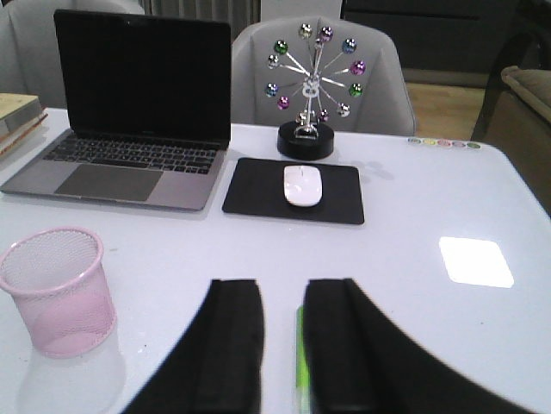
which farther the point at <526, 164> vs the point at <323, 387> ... The point at <526, 164>
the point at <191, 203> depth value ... 0.616 m
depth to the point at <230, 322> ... 0.094 m
